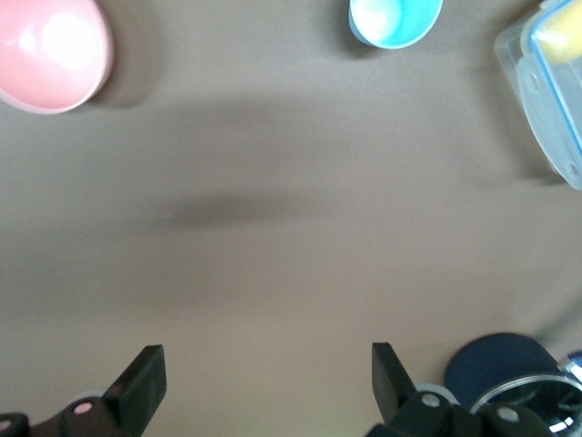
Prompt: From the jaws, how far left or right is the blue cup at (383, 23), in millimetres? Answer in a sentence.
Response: The left/right gap between the gripper fingers and the blue cup at (383, 23) measures 106 mm to the right.

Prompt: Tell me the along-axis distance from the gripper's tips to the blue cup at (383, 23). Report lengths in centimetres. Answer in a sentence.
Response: The forward offset of the blue cup at (383, 23) from the gripper's fingertips along the approach axis is 22.7 cm.

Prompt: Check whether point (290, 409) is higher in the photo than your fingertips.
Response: No.

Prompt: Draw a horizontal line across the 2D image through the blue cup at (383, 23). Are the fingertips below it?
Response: Yes.

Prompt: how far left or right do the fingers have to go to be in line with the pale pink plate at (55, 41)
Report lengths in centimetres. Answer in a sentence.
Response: I need to move sideways to line up with the pale pink plate at (55, 41), and the move is 24.1 cm to the left.

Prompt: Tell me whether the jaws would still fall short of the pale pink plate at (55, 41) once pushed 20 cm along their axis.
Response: yes

